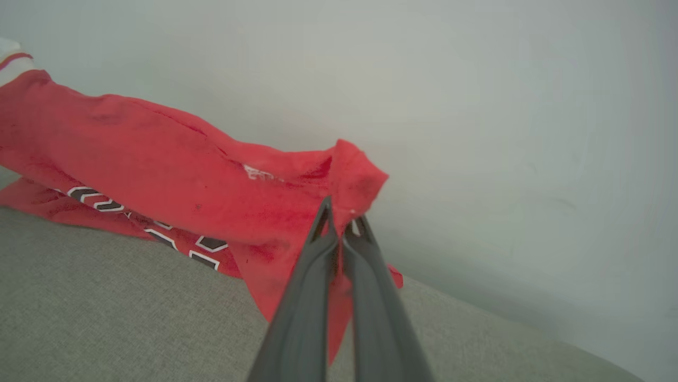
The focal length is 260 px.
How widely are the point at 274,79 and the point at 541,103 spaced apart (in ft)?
0.862

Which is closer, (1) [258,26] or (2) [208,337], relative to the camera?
(2) [208,337]

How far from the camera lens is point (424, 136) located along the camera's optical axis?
26.9 cm

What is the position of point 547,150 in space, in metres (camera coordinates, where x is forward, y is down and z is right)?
(0.232, -0.033, 0.194)

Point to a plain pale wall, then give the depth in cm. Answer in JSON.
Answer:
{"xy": [476, 79], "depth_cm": 22.1}

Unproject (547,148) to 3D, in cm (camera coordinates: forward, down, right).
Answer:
(23.1, -3.4, 19.4)

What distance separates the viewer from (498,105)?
0.741ft

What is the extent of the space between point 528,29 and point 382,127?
143 millimetres

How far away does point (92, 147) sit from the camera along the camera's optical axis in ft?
0.614

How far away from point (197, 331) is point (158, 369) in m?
0.033

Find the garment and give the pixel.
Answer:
[175,170]

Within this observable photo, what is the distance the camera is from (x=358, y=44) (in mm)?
239

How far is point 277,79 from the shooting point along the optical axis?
11.50 inches

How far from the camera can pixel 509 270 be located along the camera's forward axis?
1.108 ft

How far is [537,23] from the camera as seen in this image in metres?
0.183

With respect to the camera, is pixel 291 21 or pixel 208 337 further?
pixel 291 21

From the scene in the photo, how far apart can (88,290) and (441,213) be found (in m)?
0.360

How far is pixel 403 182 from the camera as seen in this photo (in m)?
0.314

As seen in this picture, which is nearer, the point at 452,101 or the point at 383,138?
the point at 452,101
